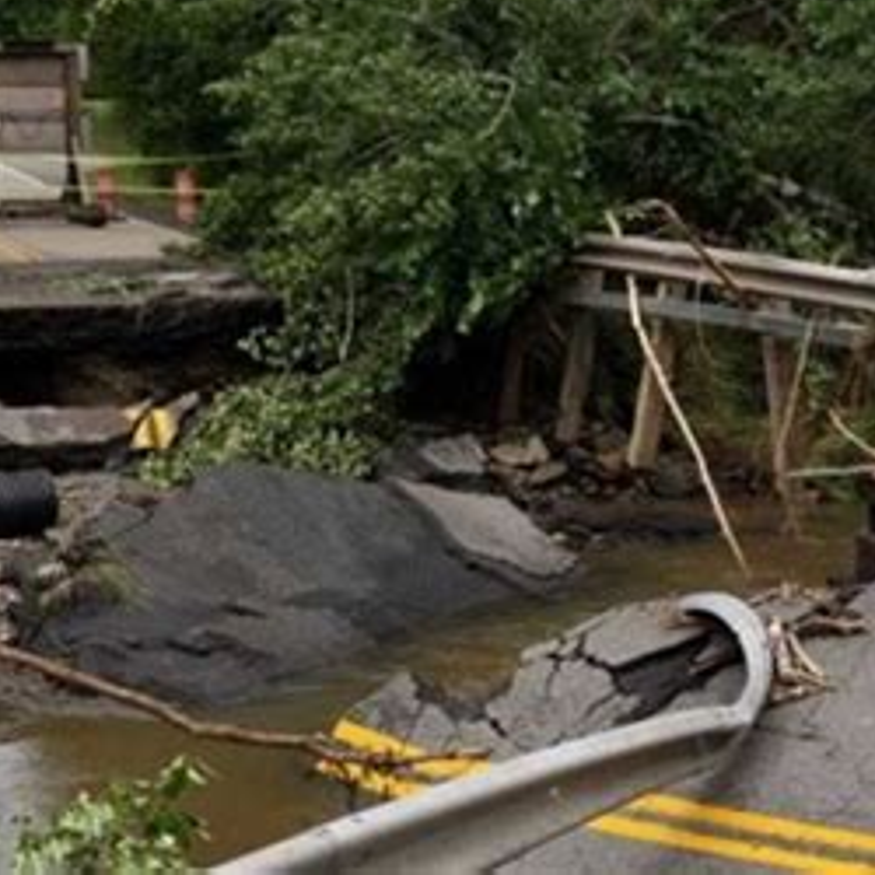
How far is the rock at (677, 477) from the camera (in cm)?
1461.7
